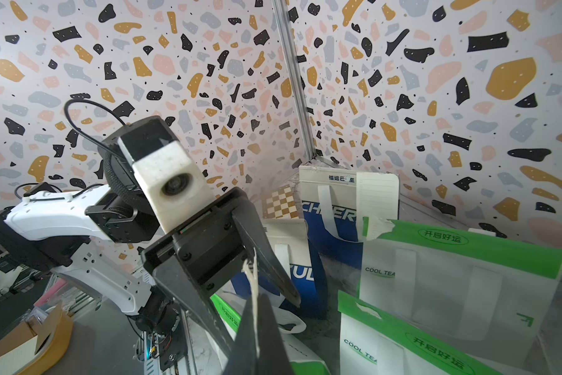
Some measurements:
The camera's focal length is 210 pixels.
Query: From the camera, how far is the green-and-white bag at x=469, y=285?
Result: ~27.3 cm.
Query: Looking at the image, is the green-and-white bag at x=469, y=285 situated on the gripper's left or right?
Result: Right.
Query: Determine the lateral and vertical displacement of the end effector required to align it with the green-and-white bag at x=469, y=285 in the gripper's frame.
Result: Right 27.4 cm, down 14.3 cm.
